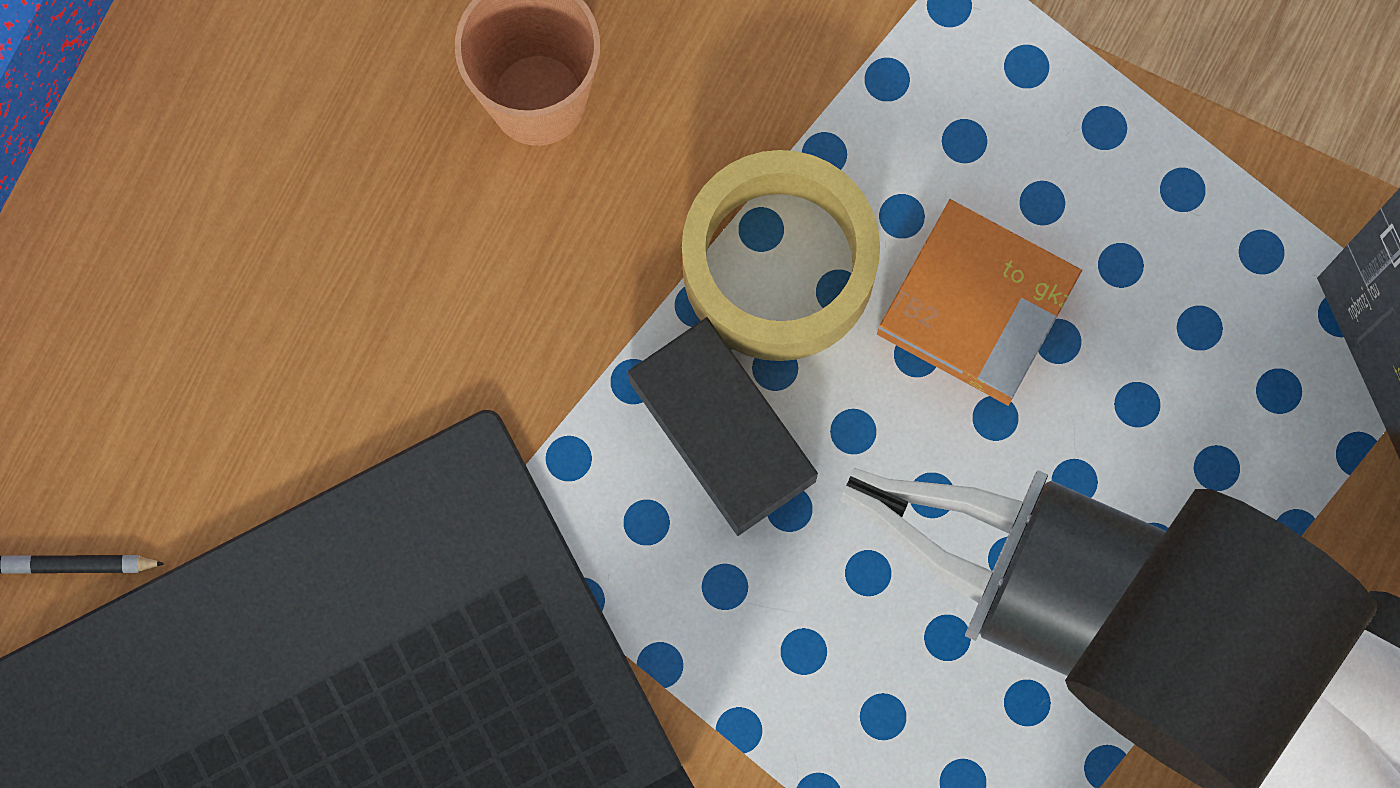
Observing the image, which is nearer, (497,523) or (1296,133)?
(497,523)

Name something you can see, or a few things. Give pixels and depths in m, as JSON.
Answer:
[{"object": "box", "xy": [978, 302], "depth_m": 1.682}, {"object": "block", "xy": [722, 426], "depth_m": 1.661}]

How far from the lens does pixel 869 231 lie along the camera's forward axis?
1666mm

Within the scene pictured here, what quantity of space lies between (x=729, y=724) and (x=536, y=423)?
183 millimetres

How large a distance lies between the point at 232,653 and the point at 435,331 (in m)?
0.194

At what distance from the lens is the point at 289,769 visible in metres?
1.658

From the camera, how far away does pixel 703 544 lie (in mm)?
1688

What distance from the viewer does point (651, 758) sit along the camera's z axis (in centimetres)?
165.9

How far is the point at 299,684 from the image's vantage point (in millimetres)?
1665

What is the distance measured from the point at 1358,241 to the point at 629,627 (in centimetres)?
41.0

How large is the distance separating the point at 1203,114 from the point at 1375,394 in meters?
0.171

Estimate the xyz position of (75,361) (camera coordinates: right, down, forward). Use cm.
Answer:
(-32.1, -1.7, 170.5)

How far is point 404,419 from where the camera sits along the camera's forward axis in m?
1.699

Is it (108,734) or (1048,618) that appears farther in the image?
(108,734)

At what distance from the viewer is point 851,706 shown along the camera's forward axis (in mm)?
1675

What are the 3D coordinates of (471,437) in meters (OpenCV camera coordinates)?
(-0.116, 0.022, 1.686)

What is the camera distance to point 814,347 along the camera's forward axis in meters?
1.682

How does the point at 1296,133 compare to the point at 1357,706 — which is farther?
the point at 1296,133
